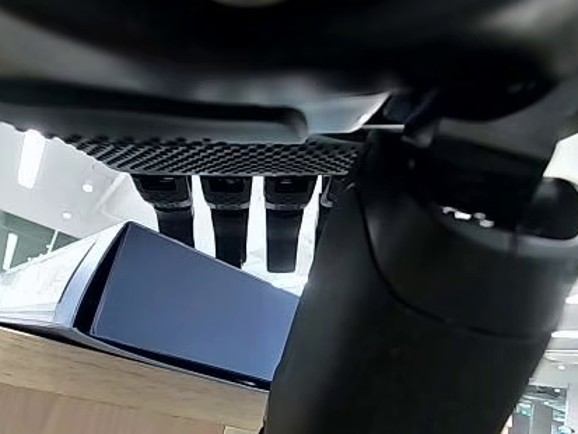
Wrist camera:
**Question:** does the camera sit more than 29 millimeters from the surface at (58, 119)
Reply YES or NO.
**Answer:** YES

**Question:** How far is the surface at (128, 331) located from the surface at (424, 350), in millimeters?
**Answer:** 88 millimeters

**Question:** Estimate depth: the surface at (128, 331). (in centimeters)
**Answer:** 11.9 centimeters

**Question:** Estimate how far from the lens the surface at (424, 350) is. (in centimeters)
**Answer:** 6.3 centimeters

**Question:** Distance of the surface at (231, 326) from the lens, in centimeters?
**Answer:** 14.4 centimeters

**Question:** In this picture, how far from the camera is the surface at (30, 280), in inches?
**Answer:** 7.0 inches

